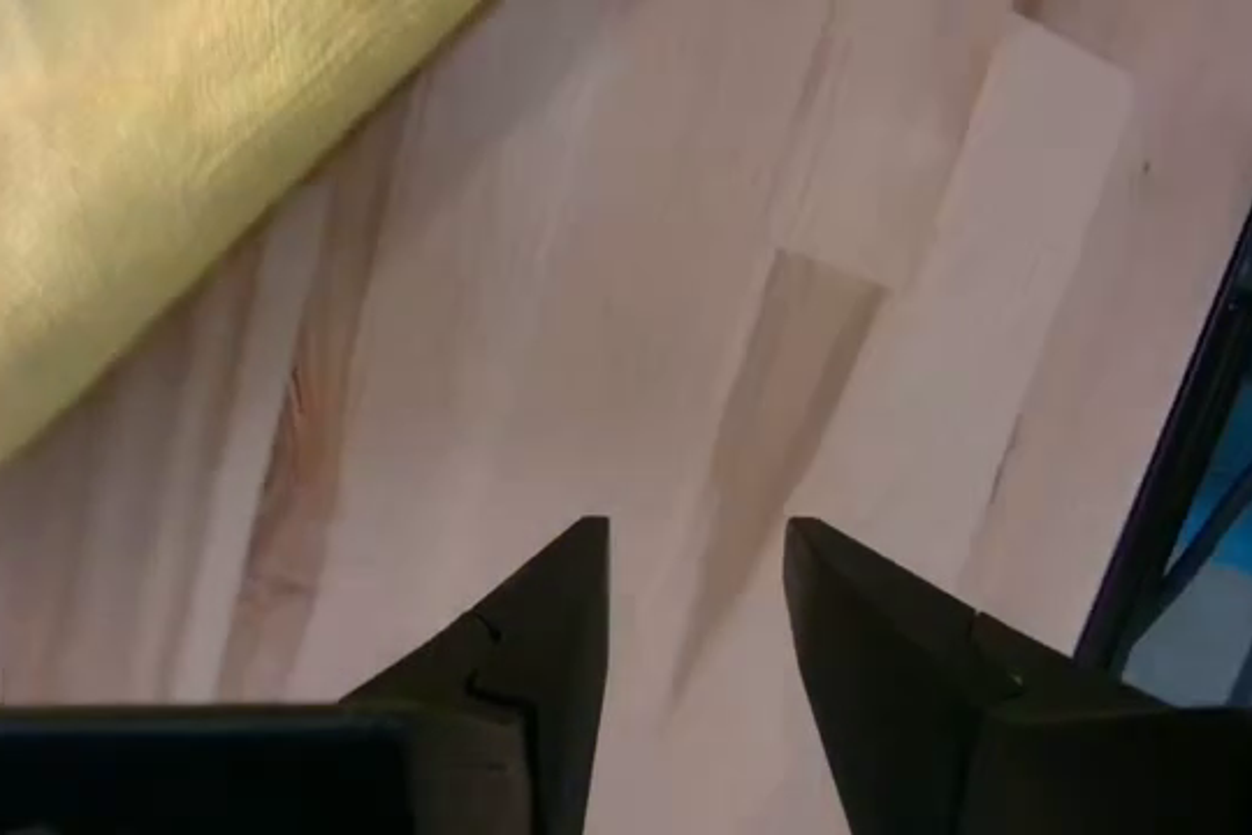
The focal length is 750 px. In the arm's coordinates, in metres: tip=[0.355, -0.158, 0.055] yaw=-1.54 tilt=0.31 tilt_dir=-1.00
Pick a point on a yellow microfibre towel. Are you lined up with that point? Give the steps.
Yellow microfibre towel: pixel (112, 124)
Spot straight below the gripper: (610, 455)
Offset right in the image ≈ -0.089 m
Offset up in the image ≈ 0.066 m
Image right, in the arm's axes = (cos(yaw), sin(yaw)) = (cos(-1.54), sin(-1.54)) = (0.031, -1.000)
Image up, in the arm's axes = (-sin(yaw), cos(yaw)) = (1.000, 0.031)
Move = offset right × image right + offset up × image up = -0.089 × (0.031, -1.000) + 0.066 × (1.000, 0.031) = (0.063, 0.091) m
New position = tip + move = (0.355, -0.158) + (0.063, 0.091) = (0.418, -0.067) m
Length of the move = √(0.063² + 0.091²) = 0.111 m
Lined up (within 0.02 m)? 0.111 ≥ 0.02, so no
